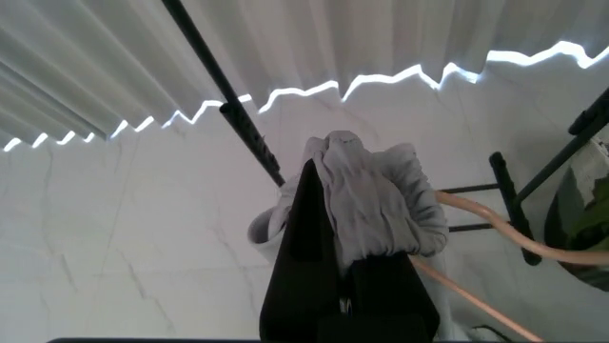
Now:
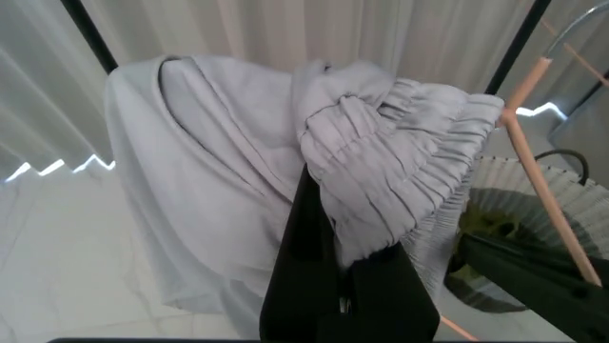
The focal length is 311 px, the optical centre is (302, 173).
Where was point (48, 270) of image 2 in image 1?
[150, 217]
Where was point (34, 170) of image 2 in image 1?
[131, 126]
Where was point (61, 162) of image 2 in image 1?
[151, 118]
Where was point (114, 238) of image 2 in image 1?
[201, 191]
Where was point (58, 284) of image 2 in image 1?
[159, 230]
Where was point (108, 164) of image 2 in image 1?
[190, 119]
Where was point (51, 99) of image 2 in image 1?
[137, 59]
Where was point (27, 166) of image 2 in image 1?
[125, 123]
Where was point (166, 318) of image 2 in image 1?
[251, 268]
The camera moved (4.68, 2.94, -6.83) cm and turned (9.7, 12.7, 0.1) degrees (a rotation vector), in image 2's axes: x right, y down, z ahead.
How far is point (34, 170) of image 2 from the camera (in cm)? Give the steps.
Same point in image 1: (131, 126)
Lens distortion: small
Corrected for the turn = (131, 126) rotated by (-9.7, -12.7, -0.1) degrees = (30, 176)
Parallax in y = 176 - 170 = 6 px, too small to triangulate
Depth ≈ 148.5 cm
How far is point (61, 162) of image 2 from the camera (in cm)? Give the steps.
Same point in image 1: (151, 118)
Lens distortion: small
Corrected for the turn = (151, 118) rotated by (-9.7, -12.7, -0.1) degrees = (57, 168)
Parallax in y = 168 - 162 = 6 px, too small to triangulate
Depth ≈ 148.2 cm
